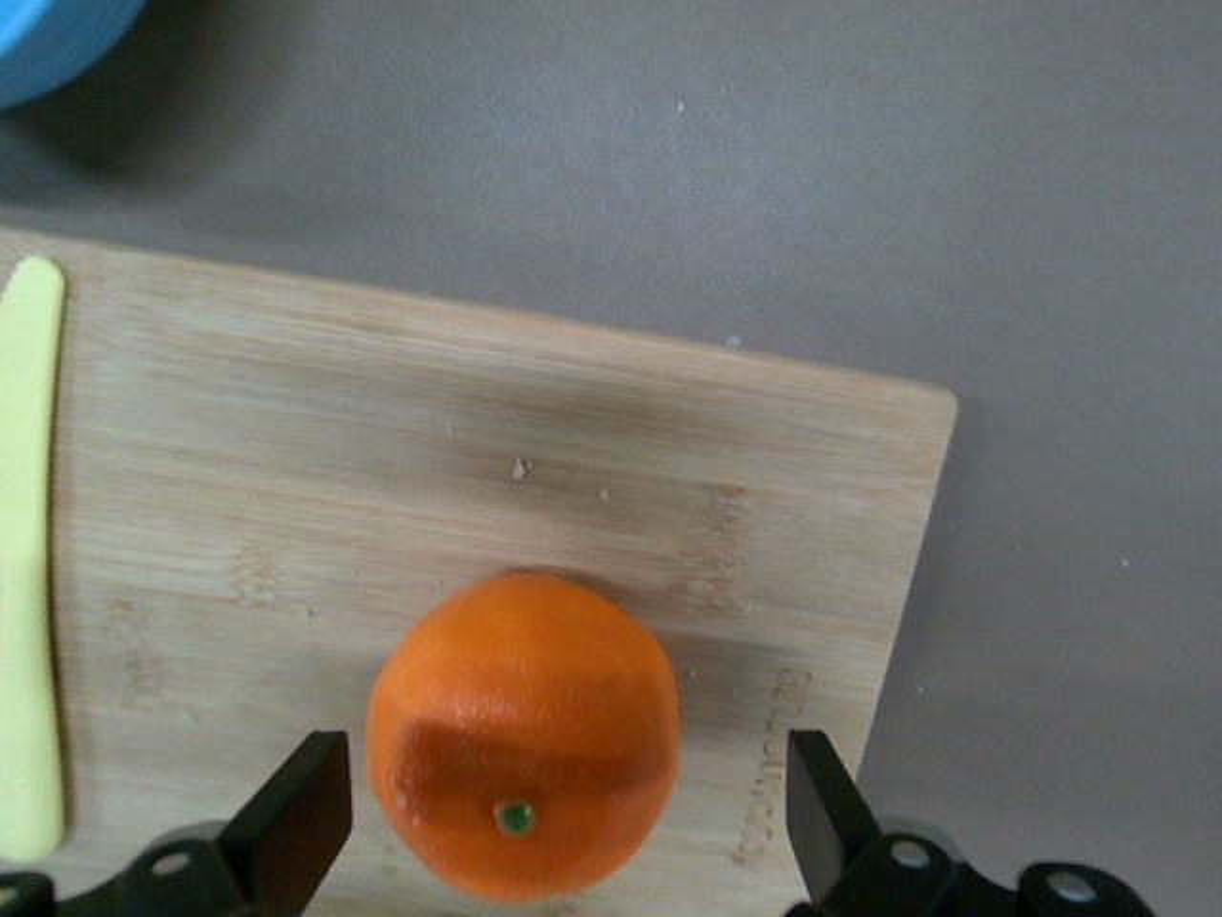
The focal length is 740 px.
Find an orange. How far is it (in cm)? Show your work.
Position in the image: (524, 721)
Opposite edges: (434, 874), (614, 604)
Span in the image = √((614 - 434)² + (874 - 604)²) = 324 px
True span ≈ 7.2 cm
Distance = focal length · true span / span in the image = 740 · 7.2 / 324 = 16.4 cm
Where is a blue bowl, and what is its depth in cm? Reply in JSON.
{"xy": [52, 39], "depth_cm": 14.3}
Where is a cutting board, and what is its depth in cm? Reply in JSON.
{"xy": [294, 457], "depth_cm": 19.7}
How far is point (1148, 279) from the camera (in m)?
0.203
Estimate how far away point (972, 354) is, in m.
0.207
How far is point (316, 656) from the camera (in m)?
0.209
